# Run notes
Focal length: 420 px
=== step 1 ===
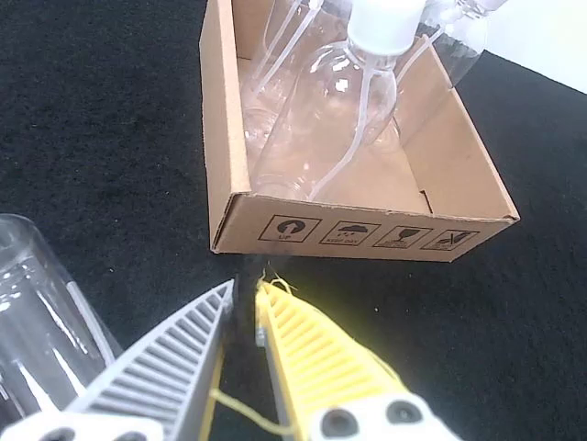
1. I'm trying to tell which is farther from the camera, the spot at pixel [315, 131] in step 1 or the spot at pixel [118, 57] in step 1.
spot at pixel [118, 57] in step 1
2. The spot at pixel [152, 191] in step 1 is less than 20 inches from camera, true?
yep
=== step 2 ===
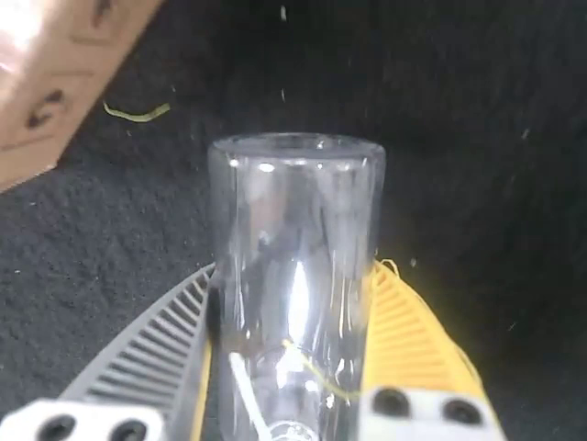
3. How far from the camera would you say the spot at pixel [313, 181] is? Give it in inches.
3.7
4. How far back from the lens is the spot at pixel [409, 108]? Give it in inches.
5.7
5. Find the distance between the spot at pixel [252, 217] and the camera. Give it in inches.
3.8
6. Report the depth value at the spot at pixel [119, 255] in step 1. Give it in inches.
7.5
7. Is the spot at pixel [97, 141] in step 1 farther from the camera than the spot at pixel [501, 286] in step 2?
yep
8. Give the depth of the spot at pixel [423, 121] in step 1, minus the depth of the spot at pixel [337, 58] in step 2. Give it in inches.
5.8
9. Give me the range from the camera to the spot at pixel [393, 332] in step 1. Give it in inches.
8.7
